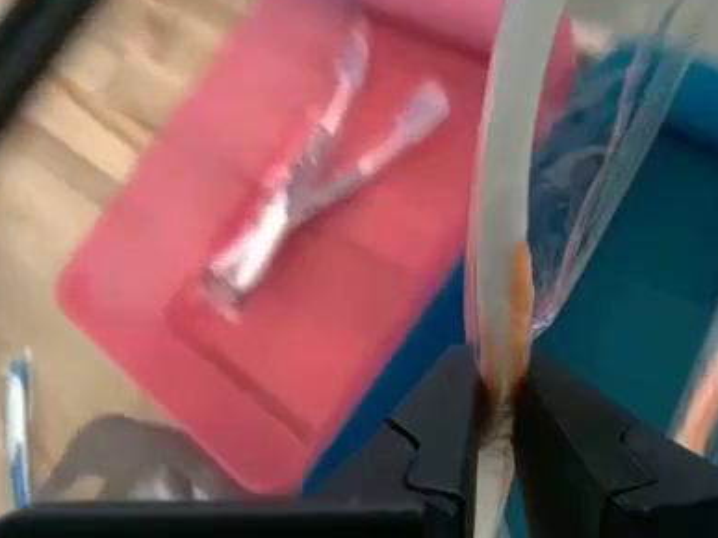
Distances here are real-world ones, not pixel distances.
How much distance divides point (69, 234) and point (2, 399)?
0.118m

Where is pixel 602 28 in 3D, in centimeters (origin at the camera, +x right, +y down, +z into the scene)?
(13.4, -13.3, 31.8)

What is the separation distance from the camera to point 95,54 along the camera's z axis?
51.3 centimetres

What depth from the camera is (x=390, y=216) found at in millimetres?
345

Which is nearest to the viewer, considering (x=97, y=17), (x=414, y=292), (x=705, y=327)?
(x=705, y=327)

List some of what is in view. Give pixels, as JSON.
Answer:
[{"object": "wrapped toothbrush", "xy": [527, 149]}]

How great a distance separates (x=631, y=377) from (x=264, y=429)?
0.192m

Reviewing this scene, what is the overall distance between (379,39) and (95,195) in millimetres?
233

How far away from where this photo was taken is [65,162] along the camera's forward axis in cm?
48.7

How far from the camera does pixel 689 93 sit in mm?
244

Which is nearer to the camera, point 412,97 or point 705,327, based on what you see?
point 705,327

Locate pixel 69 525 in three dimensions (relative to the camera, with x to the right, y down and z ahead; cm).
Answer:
(-1.7, 1.5, 3.8)

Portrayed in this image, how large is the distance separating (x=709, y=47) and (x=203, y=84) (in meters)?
0.273

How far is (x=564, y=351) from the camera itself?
0.279m

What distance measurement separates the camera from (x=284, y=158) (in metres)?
0.374

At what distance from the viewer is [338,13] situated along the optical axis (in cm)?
37.6

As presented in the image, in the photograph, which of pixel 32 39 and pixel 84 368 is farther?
pixel 32 39

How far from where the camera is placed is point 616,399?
0.261 metres
